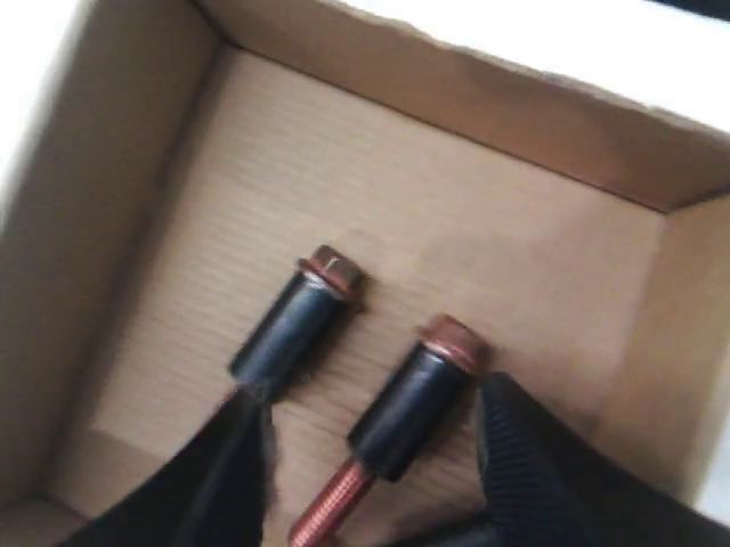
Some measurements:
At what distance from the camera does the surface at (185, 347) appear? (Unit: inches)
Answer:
Close to 6.3in.
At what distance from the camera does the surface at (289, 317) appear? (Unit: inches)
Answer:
Close to 5.4in.
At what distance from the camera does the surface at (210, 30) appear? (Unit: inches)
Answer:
Close to 6.3in.
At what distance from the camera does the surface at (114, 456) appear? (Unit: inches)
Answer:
Close to 6.2in.
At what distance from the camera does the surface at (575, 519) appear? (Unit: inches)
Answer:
Close to 2.8in.
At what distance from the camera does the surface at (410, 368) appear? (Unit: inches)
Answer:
Close to 5.4in.
